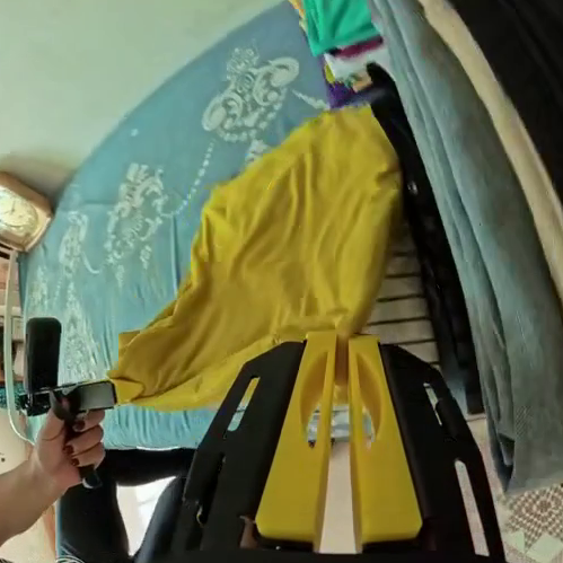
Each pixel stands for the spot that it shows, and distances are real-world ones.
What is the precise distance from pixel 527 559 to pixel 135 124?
65.63 inches

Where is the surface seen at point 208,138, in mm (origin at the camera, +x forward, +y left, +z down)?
(632, 157, -297)

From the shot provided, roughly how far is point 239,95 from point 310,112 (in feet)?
0.669

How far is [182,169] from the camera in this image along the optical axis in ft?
2.139

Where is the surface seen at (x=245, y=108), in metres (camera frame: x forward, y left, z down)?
(0.597, 0.081, -0.343)

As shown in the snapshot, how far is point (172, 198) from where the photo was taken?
64.6 centimetres

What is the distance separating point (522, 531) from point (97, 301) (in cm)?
128.1

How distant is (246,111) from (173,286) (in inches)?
14.22

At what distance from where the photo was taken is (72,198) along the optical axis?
3.358 ft

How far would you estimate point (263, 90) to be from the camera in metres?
0.586

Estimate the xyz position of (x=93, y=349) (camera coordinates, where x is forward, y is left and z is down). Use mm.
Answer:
(728, 483, 148)

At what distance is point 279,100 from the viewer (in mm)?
555

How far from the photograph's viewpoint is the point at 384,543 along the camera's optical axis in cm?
4.7

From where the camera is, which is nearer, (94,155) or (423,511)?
(423,511)

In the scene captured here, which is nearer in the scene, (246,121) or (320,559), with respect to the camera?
(320,559)

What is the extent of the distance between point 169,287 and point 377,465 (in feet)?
1.859

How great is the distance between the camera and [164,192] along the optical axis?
2.195ft

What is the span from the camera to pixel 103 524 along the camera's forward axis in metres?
0.623

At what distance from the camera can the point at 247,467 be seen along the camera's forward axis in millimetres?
66

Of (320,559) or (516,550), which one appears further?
(516,550)

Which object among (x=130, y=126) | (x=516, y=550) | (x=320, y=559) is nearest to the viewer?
(x=320, y=559)

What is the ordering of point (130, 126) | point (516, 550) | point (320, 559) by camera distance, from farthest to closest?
point (130, 126) > point (516, 550) > point (320, 559)

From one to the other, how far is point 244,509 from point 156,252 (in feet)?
2.085
